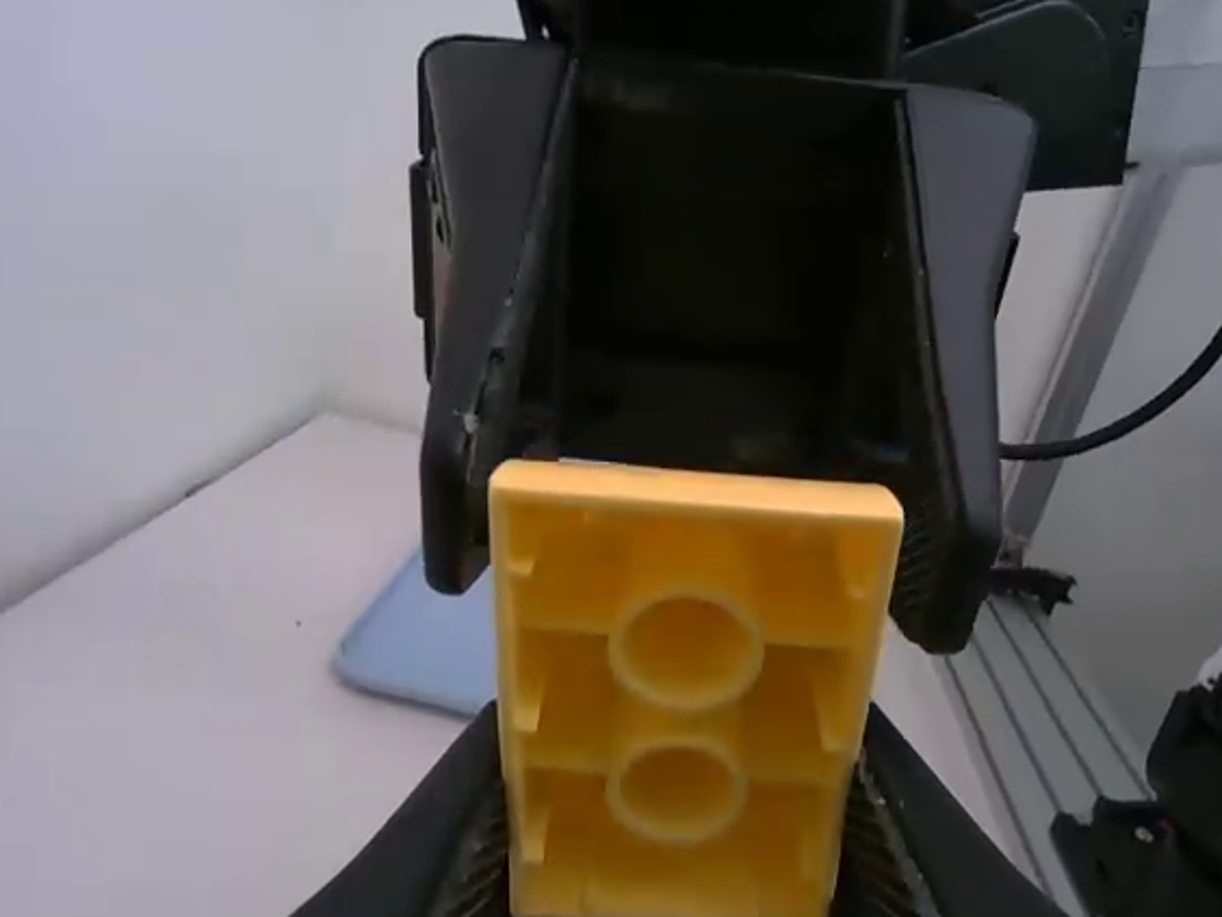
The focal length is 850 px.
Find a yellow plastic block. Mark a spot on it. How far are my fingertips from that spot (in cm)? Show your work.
Where the fingertips would meet: pixel (683, 742), depth ≈ 9.5 cm
Yellow plastic block: pixel (690, 703), depth ≈ 7.2 cm
Forward = object depth - fingertip depth = 7.2 - 9.5 = -2.3 cm
Right of the fingertips ≈ 0.0 cm
Down from the fingertips ≈ -1.1 cm
Straight-line distance = √(forward² + right² + down²) = √((-2.3)² + 0.0² + (-1.1)²) = 2.5 cm
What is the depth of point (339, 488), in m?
0.805
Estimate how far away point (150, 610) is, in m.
0.571
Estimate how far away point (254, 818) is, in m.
0.438
